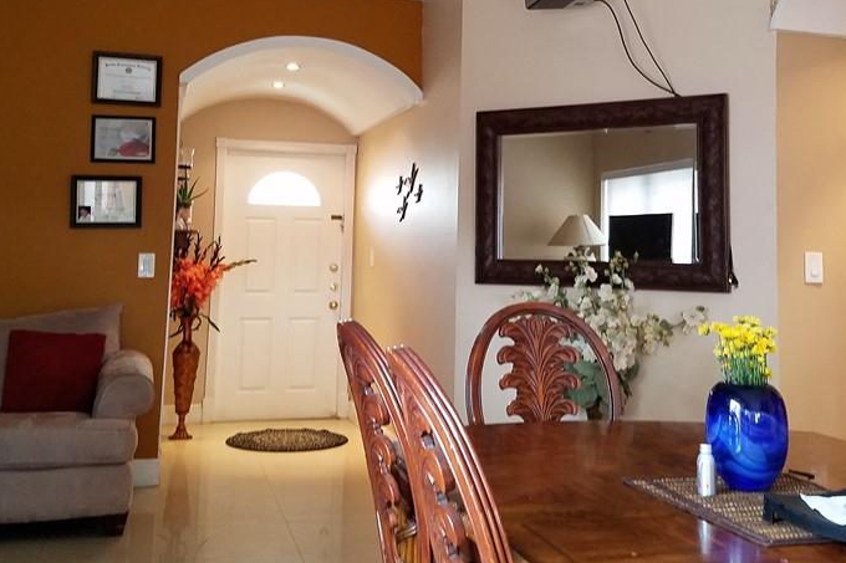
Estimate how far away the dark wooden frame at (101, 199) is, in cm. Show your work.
Endpoints: (70, 201), (142, 201)
Physical size ~ 39.1 cm
Size in the image = 142 - 70 = 72 px
Focal length ~ 990 px
Depth = focal length * physical size / size in the image = 990 * 39.1 / 72 = 537.6 cm
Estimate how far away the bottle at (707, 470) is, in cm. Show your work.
Endpoints: (705, 442), (705, 498)
Physical size ~ 12.2 cm
Size in the image = 498 - 442 = 56 px
Depth = focal length * physical size / size in the image = 990 * 12.2 / 56 = 215.7 cm
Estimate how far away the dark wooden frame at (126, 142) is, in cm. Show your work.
Endpoints: (90, 139), (155, 139)
Physical size ~ 35.7 cm
Size in the image = 155 - 90 = 65 px
Depth = focal length * physical size / size in the image = 990 * 35.7 / 65 = 543.7 cm
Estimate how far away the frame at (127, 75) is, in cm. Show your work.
Endpoints: (91, 80), (161, 80)
Physical size ~ 38.8 cm
Size in the image = 161 - 91 = 70 px
Depth = focal length * physical size / size in the image = 990 * 38.8 / 70 = 548.7 cm
